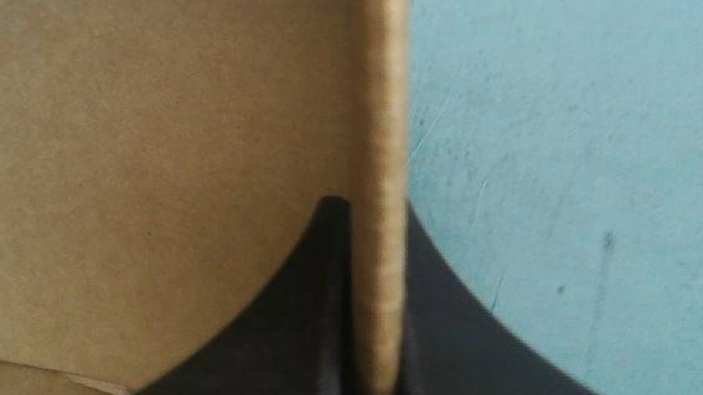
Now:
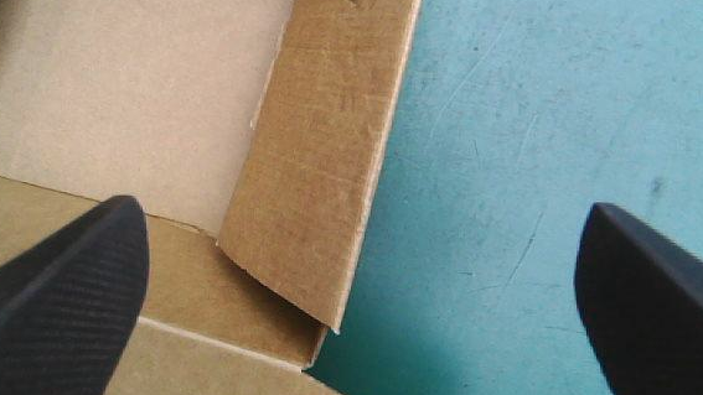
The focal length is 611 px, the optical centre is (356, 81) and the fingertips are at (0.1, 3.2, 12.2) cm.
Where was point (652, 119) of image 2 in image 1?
[595, 177]
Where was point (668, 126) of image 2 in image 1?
[612, 182]
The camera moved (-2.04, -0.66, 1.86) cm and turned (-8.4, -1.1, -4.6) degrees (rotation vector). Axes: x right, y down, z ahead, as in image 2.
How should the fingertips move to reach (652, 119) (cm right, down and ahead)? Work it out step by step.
In image 1: (595, 177)
Lens distortion: small
Corrected for the turn = (595, 177) rotated by (8.4, 1.1, 4.6) degrees = (600, 106)
Shift in x = 600 - 652 = -52 px
Pixels from centre = 600 - 356 = 244 px
Depth = (focal length * move right - pixels from centre * move ahead) / shift = (611 * (-2.04) - 244 * 1.86) / (-52) = (-1246.44 - 453.84) / (-52) = -1700.28 / (-52) = 32.7 cm
Right of the camera = (x - centre x) * depth / focal length = (652 - 356) * 32.7 / 611 = 15.8 cm
Down from the camera = (y - centre y) * depth / focal length = (119 - 81) * 32.7 / 611 = 2.0 cm
From the fingertips = (right, down, depth) - fingertips = (15.8, 2.0, 32.7) - (0.1, 3.2, 12.2) = (15.7, -1.2, 20.5) cm
Between the fingers? no
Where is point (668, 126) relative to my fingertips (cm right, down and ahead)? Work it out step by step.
In image 1: (612, 182)
Lens distortion: small
Corrected for the turn = (612, 182) rotated by (8.4, 1.1, 4.6) degrees = (616, 112)
Shift in x = 616 - 668 = -52 px
Pixels from centre = 616 - 356 = 260 px
Depth = (focal length * move right - pixels from centre * move ahead) / shift = (611 * (-2.04) - 260 * 1.86) / (-52) = (-1246.44 - 483.6) / (-52) = -1730.04 / (-52) = 33.3 cm
Right of the camera ≈ 16.8 cm
Down from the camera ≈ 2.5 cm
From the fingertips = (right, down, depth) - fingertips = (16.8, 2.5, 33.3) - (0.1, 3.2, 12.2) = (16.7, -0.7, 21.1) cm
Between the fingers? no
